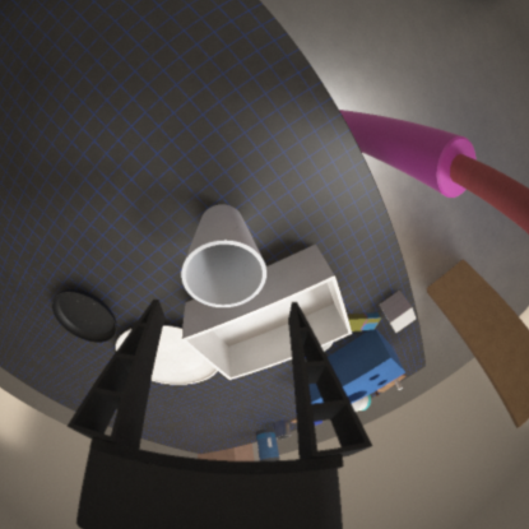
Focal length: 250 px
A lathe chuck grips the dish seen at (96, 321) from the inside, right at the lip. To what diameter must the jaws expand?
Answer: Around 4 inches
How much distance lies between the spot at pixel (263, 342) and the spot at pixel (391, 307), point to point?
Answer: Around 9 inches
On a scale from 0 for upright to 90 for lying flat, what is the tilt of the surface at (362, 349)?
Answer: Around 0°
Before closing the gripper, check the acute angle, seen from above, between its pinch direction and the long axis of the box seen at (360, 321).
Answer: Around 8°
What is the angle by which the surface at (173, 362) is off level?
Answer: Around 0°
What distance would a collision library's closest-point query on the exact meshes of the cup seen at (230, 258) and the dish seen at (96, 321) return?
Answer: Around 7 inches
